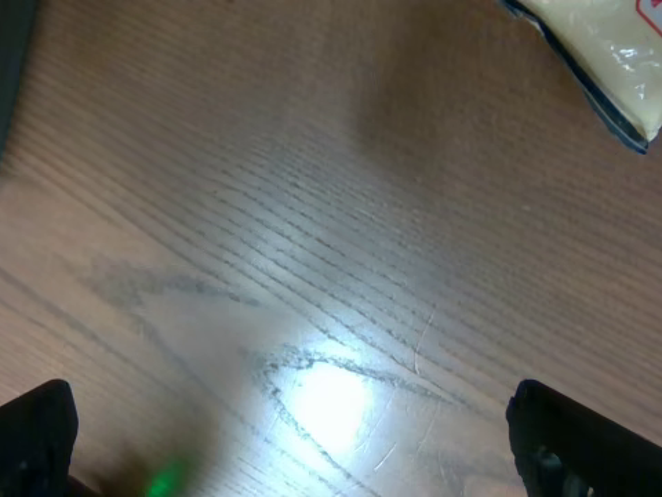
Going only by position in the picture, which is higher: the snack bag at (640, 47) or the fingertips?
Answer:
the snack bag at (640, 47)
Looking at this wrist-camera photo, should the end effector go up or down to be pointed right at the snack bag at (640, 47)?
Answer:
up
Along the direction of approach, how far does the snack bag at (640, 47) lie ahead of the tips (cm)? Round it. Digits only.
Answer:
7
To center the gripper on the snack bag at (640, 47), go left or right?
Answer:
right
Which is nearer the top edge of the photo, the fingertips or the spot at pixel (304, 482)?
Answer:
the fingertips
